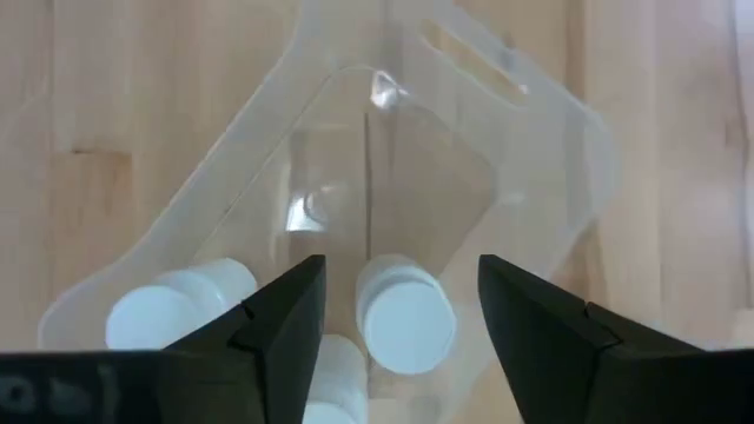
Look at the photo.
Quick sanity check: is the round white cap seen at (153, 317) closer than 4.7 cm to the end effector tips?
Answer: no
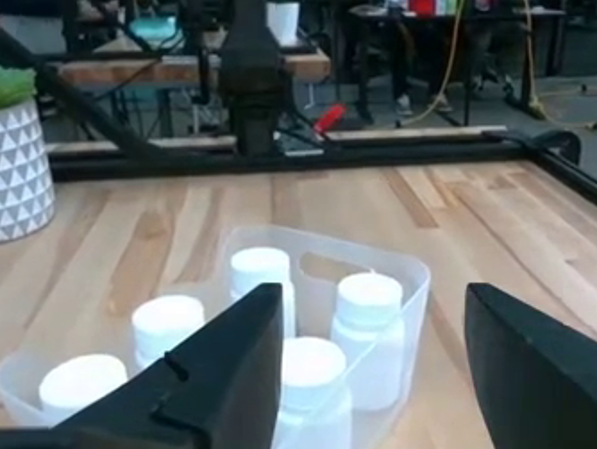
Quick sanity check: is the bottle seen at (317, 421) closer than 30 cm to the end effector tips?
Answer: yes
